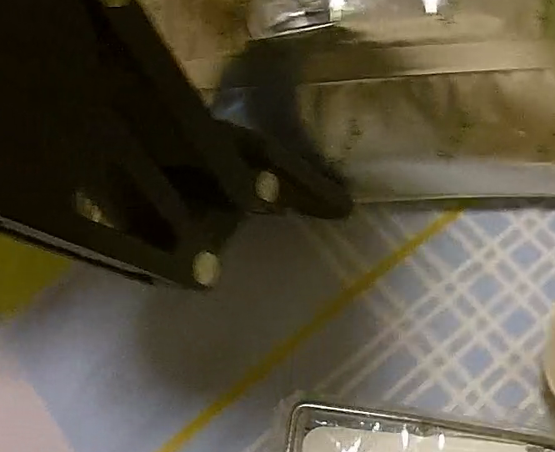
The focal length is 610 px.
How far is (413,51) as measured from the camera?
0.530 ft

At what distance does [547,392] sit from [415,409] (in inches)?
1.55

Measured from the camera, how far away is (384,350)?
0.577 feet

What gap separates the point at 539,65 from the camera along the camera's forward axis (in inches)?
6.31

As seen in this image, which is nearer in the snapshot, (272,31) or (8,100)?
(8,100)

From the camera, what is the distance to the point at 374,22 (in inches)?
6.41

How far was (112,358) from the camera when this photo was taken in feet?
0.614

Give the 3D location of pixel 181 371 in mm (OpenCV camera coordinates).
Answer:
(-29, 42, 182)

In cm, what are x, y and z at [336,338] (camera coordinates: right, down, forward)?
(1.7, 3.2, 18.0)

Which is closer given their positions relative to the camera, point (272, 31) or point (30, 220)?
point (30, 220)

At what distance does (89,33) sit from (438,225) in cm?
12.2

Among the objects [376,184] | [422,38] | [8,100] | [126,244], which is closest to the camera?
[8,100]

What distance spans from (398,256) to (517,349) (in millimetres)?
45

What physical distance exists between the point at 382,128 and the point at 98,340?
0.349 feet

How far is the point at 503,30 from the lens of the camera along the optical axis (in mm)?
160

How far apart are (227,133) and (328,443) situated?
0.071 m

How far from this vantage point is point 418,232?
0.620 ft

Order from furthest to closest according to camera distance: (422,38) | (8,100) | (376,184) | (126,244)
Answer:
(376,184) → (422,38) → (126,244) → (8,100)

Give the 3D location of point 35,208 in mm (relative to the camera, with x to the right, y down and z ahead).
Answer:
(-41, -4, 102)

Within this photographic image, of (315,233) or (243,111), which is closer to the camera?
(243,111)

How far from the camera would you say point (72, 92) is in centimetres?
10.6

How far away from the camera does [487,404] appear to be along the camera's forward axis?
6.48 inches

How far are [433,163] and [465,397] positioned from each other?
0.220 feet
